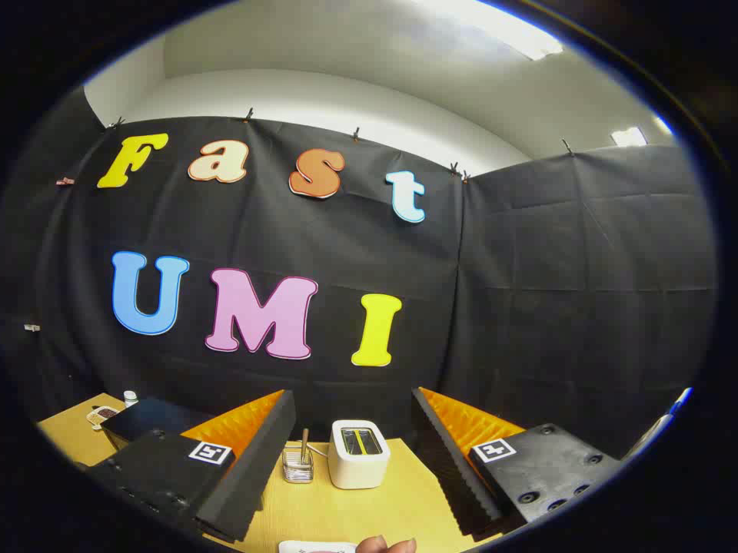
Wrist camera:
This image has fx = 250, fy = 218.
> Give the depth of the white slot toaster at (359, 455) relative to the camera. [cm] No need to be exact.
About 41 cm from the camera.
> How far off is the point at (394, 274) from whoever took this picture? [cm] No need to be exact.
About 95 cm from the camera.
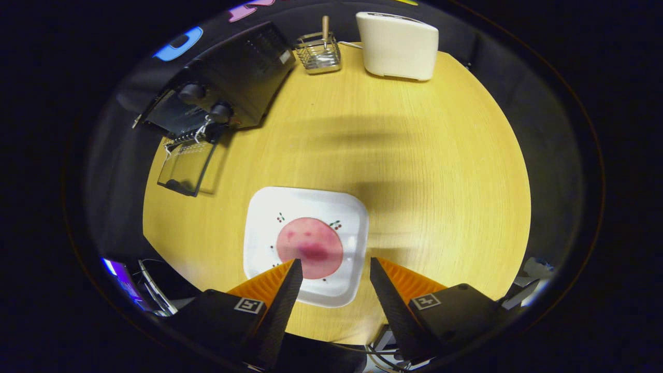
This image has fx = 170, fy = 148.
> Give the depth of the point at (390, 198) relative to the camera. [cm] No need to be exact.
About 18 cm from the camera.
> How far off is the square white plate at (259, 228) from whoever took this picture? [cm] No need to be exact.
About 22 cm from the camera.
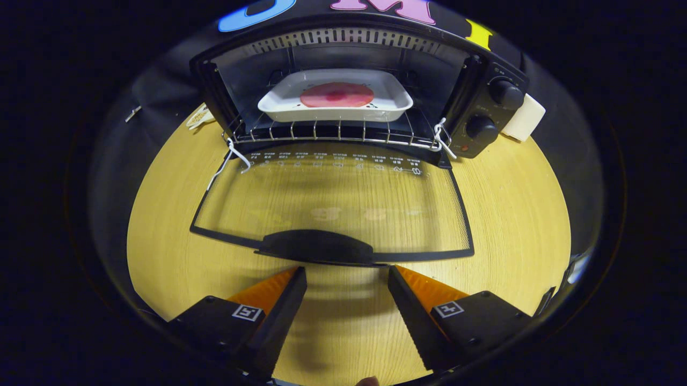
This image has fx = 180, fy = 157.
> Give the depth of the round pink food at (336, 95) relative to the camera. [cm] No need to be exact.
About 16 cm from the camera.
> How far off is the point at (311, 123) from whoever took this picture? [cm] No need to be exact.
About 15 cm from the camera.
